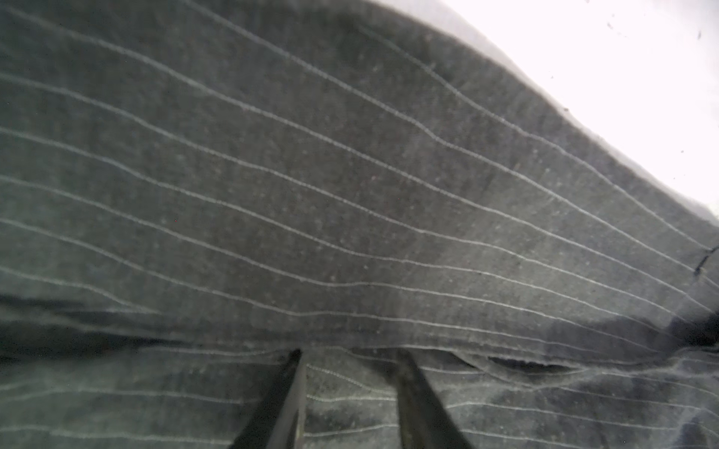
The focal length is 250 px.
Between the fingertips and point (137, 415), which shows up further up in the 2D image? the fingertips
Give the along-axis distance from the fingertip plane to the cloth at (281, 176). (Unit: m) 0.011 metres
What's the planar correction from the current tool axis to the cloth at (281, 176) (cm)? left: 2.1 centimetres and up: 6.5 centimetres
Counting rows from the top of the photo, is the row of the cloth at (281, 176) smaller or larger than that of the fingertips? smaller
